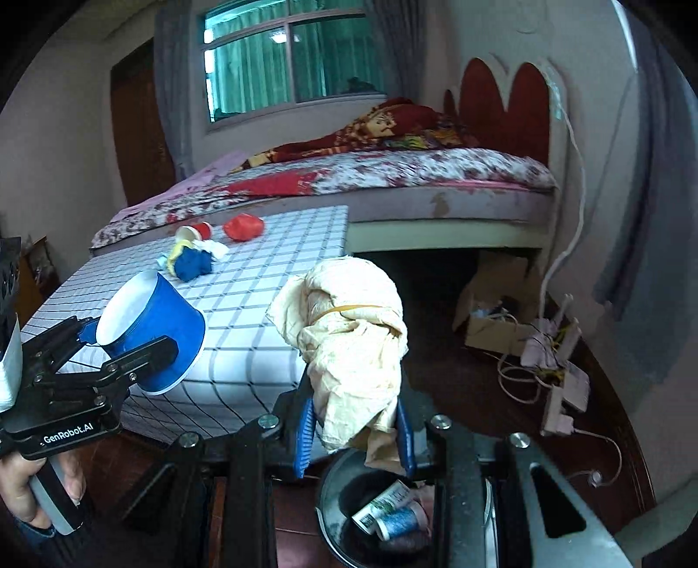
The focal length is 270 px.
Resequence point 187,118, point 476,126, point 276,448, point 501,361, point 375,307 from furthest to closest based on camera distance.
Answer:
point 187,118 → point 476,126 → point 501,361 → point 375,307 → point 276,448

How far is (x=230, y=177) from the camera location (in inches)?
42.60

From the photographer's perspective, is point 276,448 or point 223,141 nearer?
point 276,448

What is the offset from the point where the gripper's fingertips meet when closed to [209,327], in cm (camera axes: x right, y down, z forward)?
(-17.7, -0.4, 16.8)

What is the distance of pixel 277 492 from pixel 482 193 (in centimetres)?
95.9

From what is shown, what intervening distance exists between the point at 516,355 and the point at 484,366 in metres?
0.12

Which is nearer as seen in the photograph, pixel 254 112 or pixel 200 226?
pixel 200 226

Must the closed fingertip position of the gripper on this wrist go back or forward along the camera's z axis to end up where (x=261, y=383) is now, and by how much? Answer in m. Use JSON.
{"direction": "forward", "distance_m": 0.107}

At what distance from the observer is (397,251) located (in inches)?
39.46

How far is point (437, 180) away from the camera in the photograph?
685 mm

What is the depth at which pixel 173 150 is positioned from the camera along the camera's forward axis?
1.68 m

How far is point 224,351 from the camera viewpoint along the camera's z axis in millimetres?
256

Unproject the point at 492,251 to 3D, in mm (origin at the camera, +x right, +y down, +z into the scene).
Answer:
(507, -178, 861)

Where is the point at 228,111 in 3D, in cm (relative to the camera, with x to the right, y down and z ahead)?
(-109.0, -167.4, 175.1)

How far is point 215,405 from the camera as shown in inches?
10.29

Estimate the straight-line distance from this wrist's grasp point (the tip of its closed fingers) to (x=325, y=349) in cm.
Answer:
4.0

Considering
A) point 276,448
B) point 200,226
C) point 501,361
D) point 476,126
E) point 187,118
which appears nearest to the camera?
point 276,448

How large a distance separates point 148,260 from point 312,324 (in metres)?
0.72

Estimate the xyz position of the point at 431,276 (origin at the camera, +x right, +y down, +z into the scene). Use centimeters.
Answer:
(33.7, -10.2, 109.8)

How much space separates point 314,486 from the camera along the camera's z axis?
0.49 m

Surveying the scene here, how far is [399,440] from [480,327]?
0.76 meters

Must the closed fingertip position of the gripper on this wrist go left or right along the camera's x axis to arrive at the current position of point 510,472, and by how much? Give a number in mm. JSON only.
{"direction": "right", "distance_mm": 43}

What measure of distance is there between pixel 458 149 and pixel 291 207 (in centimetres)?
55.8

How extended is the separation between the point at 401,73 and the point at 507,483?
227.6cm

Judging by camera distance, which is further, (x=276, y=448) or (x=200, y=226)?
(x=200, y=226)

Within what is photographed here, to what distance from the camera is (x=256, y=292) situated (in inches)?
13.77

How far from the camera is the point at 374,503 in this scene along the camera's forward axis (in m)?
0.42
